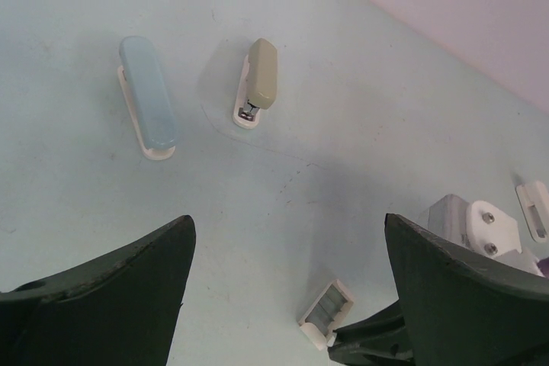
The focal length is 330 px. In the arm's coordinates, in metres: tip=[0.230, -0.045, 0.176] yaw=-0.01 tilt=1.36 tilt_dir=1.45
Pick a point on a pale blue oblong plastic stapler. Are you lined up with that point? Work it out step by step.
Pale blue oblong plastic stapler: at (139, 69)
Spot straight below the gripper: (203, 281)
Error right in the picture ≈ -0.087 m
Error up in the picture ≈ 0.165 m
Picture right, in the arm's axes = (cos(yaw), sin(yaw)) = (cos(-0.01), sin(-0.01)) = (1.000, -0.010)
Picture up, in the arm's axes = (-sin(yaw), cos(yaw)) = (0.010, 1.000)
Move = error right · picture right + error up · picture up = -0.087 · (1.000, -0.010) + 0.165 · (0.010, 1.000) = (-0.085, 0.166) m
New position = tip + move = (0.230, -0.045) + (-0.085, 0.166) = (0.145, 0.121) m
Distance to move = √((-0.085)² + 0.166²) = 0.186 m
Lined up (within 0.02 m)? 0.186 ≥ 0.02, so no
